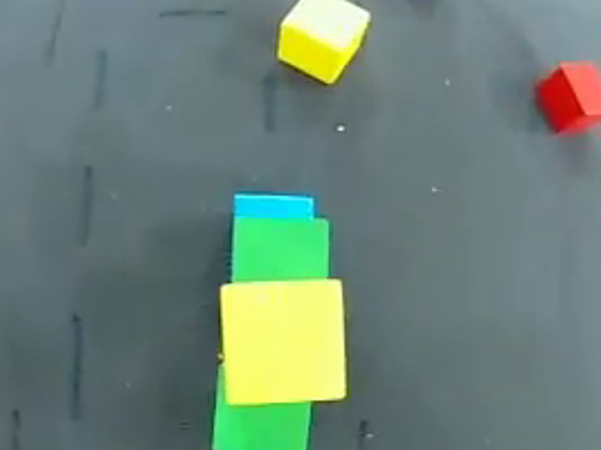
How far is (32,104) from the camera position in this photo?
21.4 cm

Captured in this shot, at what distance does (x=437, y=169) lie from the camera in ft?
0.75

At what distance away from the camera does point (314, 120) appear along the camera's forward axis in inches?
8.87

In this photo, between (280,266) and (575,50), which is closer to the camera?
(280,266)

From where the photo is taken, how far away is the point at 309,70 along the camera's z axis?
0.748 ft

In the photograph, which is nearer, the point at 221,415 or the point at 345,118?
the point at 221,415

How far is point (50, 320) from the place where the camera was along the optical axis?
19.0cm

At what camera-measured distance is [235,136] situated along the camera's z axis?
219 mm

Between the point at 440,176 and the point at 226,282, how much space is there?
11.5 cm

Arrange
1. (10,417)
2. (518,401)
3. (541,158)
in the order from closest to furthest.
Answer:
(10,417) → (518,401) → (541,158)

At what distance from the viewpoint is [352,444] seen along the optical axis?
0.634 feet

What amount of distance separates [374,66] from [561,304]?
0.15 meters

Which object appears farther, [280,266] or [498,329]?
[498,329]

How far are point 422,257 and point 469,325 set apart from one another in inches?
1.53

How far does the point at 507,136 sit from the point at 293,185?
0.397 ft

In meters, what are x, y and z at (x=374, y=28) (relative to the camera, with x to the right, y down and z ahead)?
(0.042, -0.110, 0.243)

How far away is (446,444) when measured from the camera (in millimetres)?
198

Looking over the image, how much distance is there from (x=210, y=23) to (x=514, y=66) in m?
0.17

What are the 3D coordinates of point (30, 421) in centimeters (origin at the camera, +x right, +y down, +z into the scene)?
(-12.4, 8.5, 17.8)

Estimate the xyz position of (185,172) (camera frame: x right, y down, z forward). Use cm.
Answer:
(-5.1, -2.5, 21.3)

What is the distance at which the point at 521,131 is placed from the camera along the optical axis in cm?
24.0

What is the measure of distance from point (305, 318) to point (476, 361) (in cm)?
13.0

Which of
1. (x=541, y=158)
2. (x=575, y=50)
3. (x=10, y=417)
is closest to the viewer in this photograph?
(x=10, y=417)
